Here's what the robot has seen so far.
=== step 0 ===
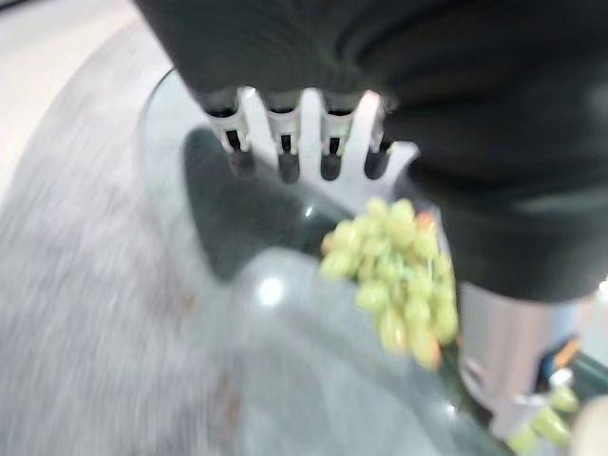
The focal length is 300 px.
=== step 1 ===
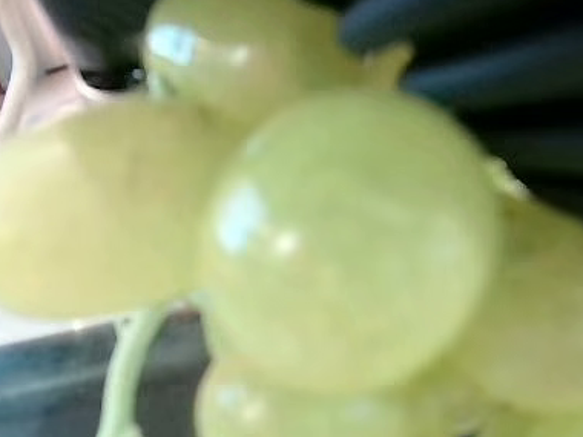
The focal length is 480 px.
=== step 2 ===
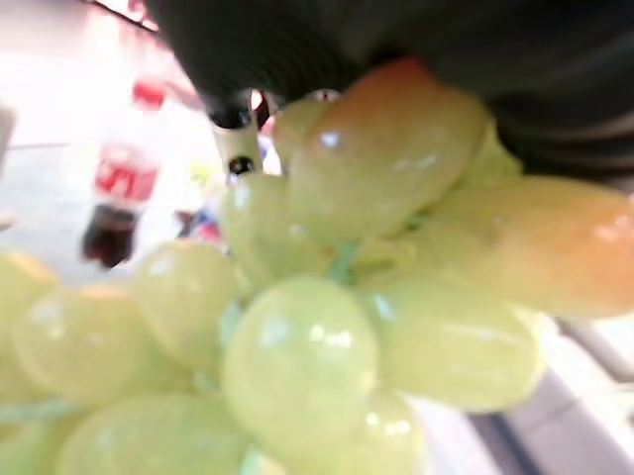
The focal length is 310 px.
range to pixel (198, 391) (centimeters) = 8.9
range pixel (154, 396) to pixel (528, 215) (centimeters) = 10.4
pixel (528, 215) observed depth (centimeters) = 6.4
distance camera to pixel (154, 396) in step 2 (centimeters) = 8.6
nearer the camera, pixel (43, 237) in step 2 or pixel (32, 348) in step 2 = pixel (32, 348) in step 2
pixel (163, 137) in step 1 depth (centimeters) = 7.7
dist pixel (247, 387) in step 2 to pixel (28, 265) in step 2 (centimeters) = 7.8
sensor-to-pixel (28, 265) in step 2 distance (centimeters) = 9.2
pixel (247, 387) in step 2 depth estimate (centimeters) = 7.4
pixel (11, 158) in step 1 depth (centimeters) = 7.4
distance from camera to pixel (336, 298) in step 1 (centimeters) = 7.3
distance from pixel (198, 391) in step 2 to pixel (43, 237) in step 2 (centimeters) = 38.7
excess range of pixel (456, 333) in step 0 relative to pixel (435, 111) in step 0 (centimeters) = 15.9
